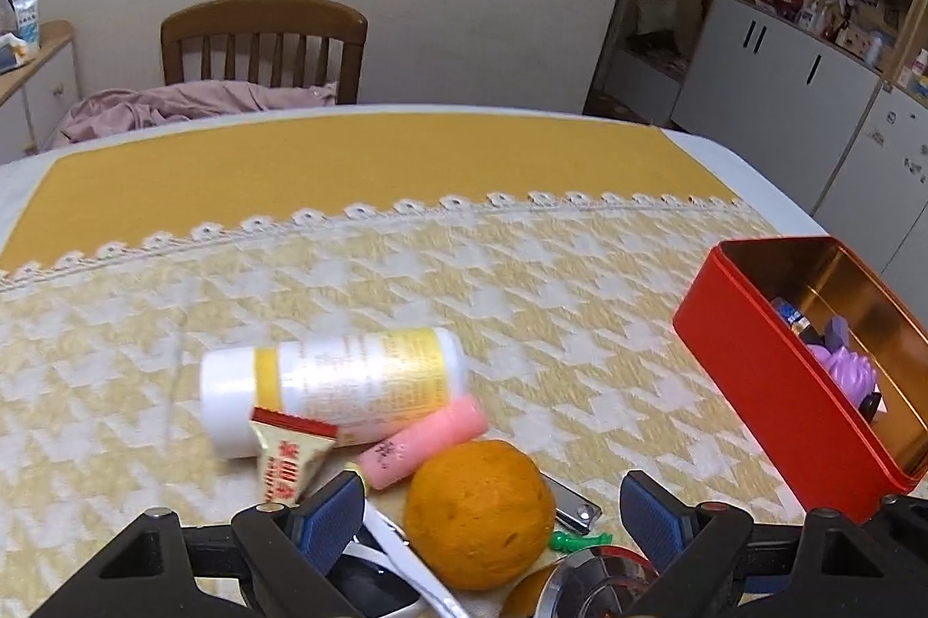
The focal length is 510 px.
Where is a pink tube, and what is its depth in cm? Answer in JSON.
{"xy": [461, 421], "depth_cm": 19.4}
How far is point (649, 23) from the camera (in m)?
2.505
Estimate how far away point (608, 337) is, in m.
0.300
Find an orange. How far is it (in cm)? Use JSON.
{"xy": [481, 504], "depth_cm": 15.9}
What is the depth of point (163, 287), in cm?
25.4
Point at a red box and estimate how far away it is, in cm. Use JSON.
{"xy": [841, 461], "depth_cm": 21.6}
